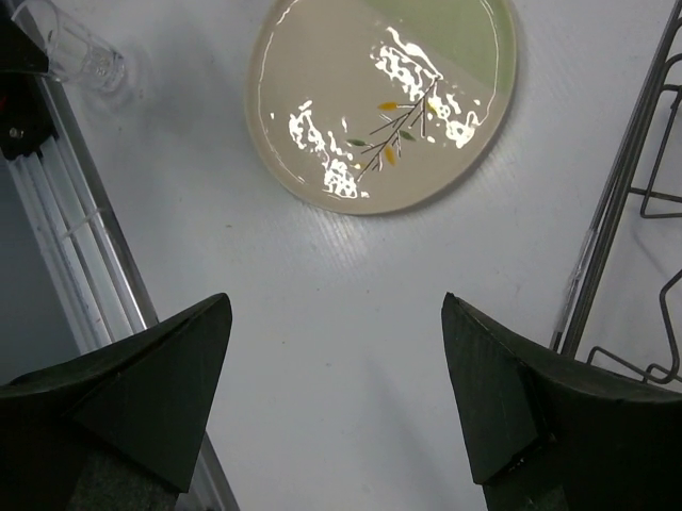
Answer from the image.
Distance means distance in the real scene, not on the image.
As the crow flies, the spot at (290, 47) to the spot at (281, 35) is 1.4 centimetres.
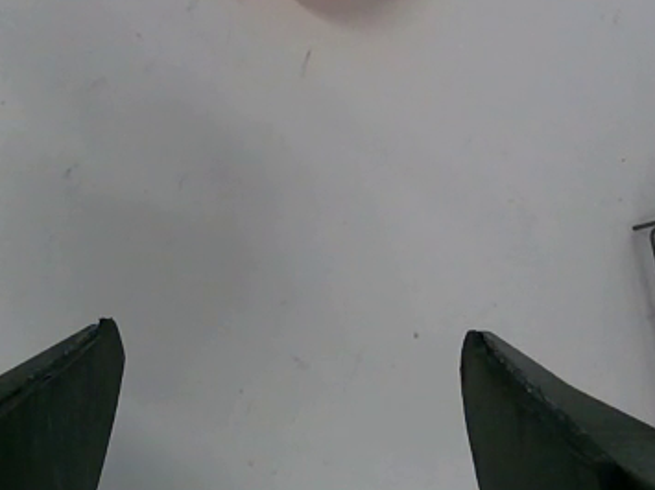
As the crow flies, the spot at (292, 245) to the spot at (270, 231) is 1.4 centimetres.
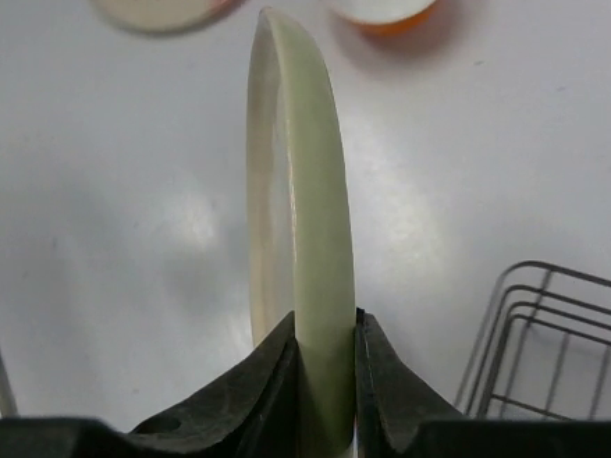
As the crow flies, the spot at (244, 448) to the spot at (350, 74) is 47.1 centimetres.
